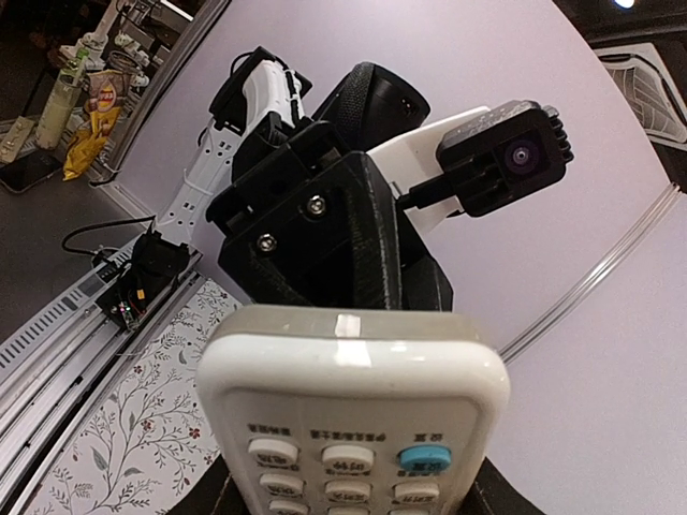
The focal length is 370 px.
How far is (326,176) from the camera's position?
11.5 cm

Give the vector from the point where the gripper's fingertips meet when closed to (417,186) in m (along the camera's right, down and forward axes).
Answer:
(0.029, -0.082, 0.060)

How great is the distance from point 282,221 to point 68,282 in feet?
1.838

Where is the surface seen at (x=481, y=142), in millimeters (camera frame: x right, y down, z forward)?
(52, -43, 129)

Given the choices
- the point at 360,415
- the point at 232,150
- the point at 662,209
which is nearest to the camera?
the point at 360,415

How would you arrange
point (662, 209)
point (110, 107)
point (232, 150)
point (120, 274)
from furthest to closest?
point (662, 209) > point (110, 107) > point (120, 274) > point (232, 150)

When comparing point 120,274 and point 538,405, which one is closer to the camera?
point 120,274

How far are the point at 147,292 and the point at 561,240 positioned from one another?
86.9 cm

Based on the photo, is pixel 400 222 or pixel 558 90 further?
pixel 558 90

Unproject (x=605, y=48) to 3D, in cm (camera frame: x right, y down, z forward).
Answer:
(169.0, -133.9, 168.8)

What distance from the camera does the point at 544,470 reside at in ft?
1.859

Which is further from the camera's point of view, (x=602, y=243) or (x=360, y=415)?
(x=602, y=243)

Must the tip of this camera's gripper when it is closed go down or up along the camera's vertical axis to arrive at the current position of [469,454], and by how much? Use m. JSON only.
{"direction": "up", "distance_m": 0.021}

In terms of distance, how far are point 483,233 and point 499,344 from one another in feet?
1.045

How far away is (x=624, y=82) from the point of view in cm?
172.3

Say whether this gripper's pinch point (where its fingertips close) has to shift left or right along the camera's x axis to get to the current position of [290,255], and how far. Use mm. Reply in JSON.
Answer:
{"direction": "left", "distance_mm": 20}

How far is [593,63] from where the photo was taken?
58.5cm

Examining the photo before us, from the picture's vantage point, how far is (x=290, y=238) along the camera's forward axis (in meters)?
0.119

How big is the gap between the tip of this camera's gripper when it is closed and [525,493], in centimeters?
72.3

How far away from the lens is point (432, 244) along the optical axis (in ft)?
2.515

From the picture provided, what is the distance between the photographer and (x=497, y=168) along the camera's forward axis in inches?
5.25

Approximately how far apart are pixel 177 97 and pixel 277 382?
776 mm

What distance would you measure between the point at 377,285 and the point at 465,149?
7.7 cm

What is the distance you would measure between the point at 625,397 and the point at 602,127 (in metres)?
0.571

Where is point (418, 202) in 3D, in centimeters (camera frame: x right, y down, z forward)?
(3.1, -2.3, 15.5)

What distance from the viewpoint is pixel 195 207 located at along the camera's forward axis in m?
0.500

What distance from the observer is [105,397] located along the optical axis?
0.403 meters
